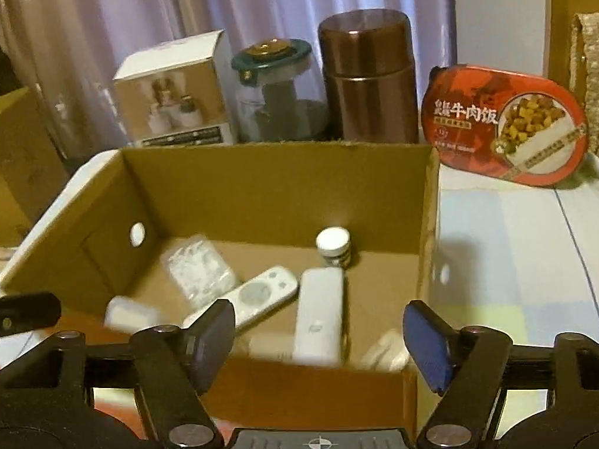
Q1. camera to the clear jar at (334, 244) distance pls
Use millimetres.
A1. 414

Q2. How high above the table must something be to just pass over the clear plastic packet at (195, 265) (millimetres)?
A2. 28

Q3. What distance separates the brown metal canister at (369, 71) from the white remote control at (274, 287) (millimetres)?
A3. 255

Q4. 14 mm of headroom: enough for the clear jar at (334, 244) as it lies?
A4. no

